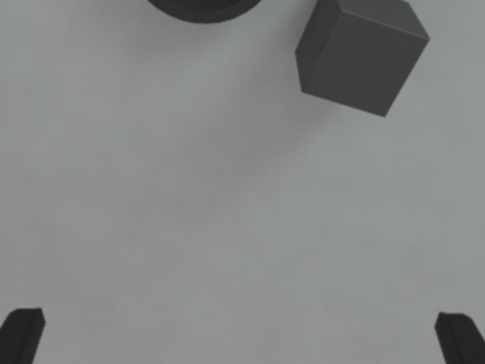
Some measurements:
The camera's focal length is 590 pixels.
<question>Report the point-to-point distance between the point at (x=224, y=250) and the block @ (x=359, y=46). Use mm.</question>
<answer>About 237 millimeters.</answer>
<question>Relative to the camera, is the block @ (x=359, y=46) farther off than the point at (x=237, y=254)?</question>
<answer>No.</answer>
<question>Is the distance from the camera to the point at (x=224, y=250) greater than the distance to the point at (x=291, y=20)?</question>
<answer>Yes.</answer>
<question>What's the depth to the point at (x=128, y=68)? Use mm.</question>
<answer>Depth: 399 millimeters.</answer>
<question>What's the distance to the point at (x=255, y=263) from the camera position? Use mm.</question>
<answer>Around 518 millimeters.</answer>
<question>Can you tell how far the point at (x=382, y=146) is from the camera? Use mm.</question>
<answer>It's 440 millimeters away.</answer>
